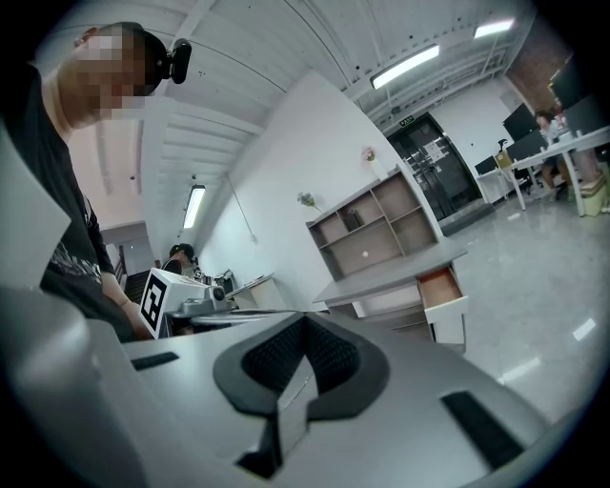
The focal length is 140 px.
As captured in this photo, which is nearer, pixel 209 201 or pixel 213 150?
pixel 213 150

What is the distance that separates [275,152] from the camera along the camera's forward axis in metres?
1.487

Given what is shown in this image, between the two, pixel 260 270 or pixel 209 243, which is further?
pixel 209 243

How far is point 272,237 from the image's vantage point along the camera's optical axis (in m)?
1.789

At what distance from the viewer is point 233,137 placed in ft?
5.264

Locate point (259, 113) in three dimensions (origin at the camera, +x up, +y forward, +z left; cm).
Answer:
(168.7, 144.4, 59.3)

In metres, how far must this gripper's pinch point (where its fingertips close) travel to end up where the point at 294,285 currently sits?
1.704

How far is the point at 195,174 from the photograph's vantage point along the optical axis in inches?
70.47

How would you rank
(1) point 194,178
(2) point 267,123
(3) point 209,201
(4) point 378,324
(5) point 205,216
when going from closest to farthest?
(4) point 378,324 < (2) point 267,123 < (1) point 194,178 < (3) point 209,201 < (5) point 205,216

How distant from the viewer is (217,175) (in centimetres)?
209.0

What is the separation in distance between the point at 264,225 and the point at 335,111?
150.1 centimetres

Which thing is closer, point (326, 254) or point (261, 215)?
point (326, 254)

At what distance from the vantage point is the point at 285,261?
1741 millimetres

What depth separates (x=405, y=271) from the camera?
2.293 feet

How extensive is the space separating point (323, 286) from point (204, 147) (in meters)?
2.333

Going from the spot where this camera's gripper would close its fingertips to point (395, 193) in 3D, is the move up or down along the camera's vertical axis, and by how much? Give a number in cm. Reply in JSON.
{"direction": "up", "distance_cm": 43.2}

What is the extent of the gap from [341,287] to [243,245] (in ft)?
5.768

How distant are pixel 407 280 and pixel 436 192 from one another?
10.927 feet

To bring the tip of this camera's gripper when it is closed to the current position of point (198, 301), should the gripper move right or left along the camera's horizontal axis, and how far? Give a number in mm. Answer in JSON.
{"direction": "left", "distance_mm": 122}

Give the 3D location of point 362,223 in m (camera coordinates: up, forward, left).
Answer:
(0.167, 1.137, -0.474)

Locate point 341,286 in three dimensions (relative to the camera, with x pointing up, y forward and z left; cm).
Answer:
(-32.8, 105.6, -27.7)

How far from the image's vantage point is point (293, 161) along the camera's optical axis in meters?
1.386

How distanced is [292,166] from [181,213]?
251.9 centimetres

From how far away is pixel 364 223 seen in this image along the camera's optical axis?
112.7 cm

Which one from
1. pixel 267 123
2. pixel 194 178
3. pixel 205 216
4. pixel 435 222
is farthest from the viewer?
pixel 205 216

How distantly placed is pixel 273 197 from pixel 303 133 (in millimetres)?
780

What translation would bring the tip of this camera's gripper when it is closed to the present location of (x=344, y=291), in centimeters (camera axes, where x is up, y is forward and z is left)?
(-26.9, 82.2, -27.2)
